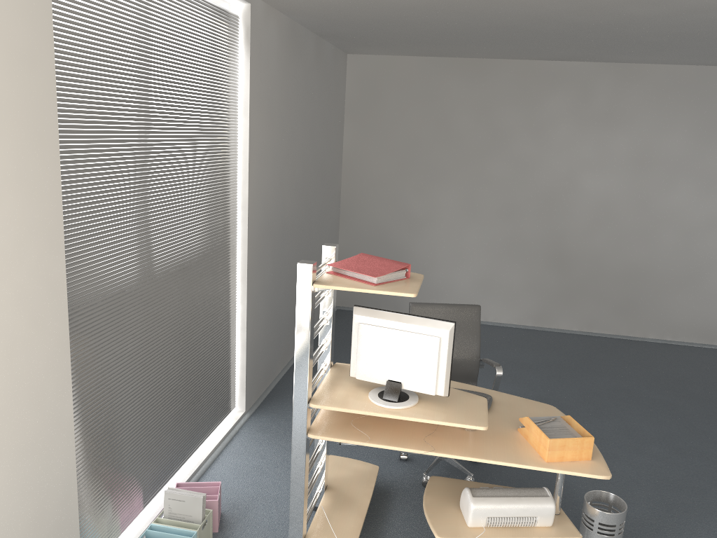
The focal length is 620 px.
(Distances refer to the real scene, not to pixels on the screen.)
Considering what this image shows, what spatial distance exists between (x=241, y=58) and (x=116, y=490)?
2749mm

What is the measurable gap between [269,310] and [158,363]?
1688 millimetres

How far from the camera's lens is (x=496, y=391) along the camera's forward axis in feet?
11.8

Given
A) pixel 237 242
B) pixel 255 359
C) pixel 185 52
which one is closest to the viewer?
pixel 185 52

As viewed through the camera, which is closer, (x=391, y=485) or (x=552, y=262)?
(x=391, y=485)

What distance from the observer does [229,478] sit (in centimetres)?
387

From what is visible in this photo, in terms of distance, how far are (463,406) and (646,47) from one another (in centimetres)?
404

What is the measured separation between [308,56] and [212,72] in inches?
76.1

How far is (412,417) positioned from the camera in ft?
9.38

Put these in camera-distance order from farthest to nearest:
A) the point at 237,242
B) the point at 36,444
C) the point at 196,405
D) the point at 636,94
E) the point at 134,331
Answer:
the point at 636,94
the point at 237,242
the point at 196,405
the point at 134,331
the point at 36,444

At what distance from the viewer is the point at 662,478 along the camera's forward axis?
4.15 metres

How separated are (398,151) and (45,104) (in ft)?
17.1

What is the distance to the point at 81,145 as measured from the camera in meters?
2.57

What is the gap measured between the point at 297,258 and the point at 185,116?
2448 millimetres

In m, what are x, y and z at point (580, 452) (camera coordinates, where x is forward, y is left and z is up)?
(2.85, -1.02, -0.84)

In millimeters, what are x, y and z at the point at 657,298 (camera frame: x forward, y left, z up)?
(6943, -3347, -333)

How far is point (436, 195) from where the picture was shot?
7.16 meters

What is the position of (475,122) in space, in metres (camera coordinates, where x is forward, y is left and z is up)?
(6.92, -1.30, 1.63)

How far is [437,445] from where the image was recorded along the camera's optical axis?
2.93 meters

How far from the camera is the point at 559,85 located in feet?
21.9

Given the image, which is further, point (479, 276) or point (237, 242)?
point (479, 276)

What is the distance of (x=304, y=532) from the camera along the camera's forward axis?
312 cm

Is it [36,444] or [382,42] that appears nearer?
[36,444]
